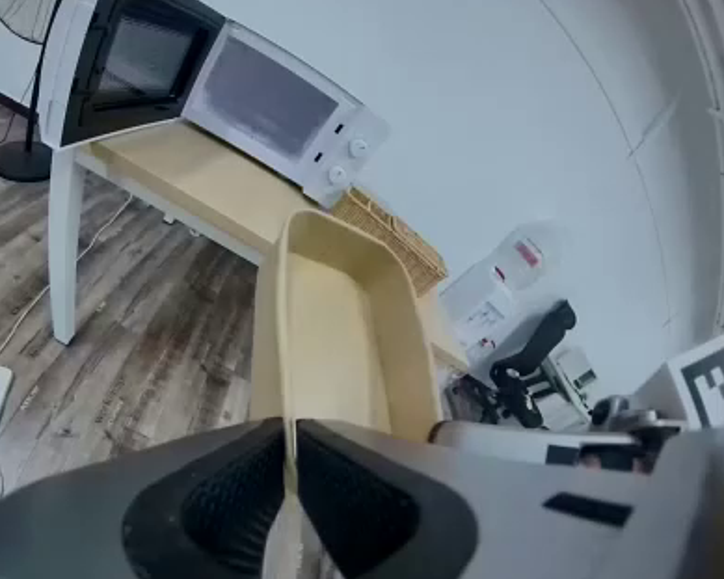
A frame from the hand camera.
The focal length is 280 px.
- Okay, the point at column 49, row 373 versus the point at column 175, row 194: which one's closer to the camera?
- the point at column 175, row 194
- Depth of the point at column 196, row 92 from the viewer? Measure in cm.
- The camera is 48.7 cm from the point at column 196, row 92.
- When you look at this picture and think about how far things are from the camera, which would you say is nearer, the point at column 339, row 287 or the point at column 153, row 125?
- That would be the point at column 339, row 287.
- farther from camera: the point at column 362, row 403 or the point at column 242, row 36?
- The point at column 242, row 36 is the more distant one.
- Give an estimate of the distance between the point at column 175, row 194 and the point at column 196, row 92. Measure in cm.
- Looks like 33.6 cm.
